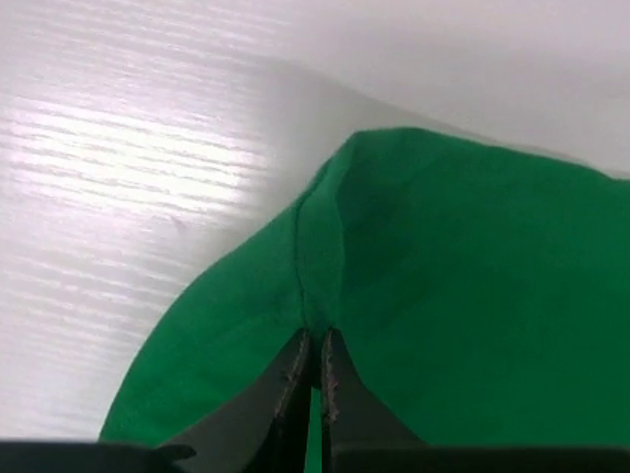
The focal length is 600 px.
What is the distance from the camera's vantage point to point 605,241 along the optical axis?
20.8cm

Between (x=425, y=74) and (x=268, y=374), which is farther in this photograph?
(x=425, y=74)

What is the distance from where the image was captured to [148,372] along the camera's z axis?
0.212 metres

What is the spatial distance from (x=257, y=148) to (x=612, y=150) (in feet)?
0.406

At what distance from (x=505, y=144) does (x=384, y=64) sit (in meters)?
0.050

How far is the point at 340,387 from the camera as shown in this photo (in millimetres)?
103

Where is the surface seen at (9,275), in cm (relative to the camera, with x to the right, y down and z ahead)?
(-10.5, 1.4, 20.7)

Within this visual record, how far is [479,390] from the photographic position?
215 millimetres

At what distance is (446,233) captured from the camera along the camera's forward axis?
208mm

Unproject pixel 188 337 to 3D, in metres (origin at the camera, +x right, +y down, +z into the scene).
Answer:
(-0.045, 0.036, 0.210)

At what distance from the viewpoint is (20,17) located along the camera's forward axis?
0.196 meters

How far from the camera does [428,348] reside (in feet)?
0.697

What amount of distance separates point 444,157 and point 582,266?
0.064 m

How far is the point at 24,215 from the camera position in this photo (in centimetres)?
20.4

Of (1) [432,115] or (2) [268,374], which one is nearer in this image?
(2) [268,374]

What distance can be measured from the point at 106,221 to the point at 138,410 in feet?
0.225

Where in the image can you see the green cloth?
[538, 312]

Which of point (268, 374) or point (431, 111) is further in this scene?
point (431, 111)
